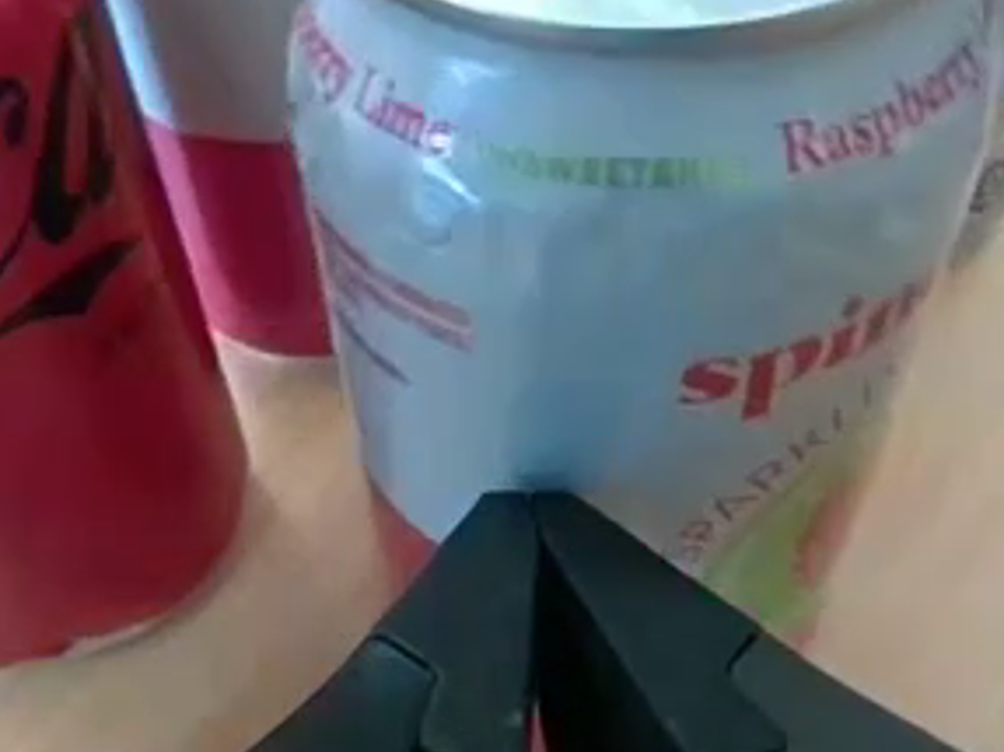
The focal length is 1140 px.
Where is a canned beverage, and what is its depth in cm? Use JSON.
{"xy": [645, 57], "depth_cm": 8.3}
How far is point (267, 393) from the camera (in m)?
0.219
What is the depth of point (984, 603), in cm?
17.9
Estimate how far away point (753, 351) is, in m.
0.095
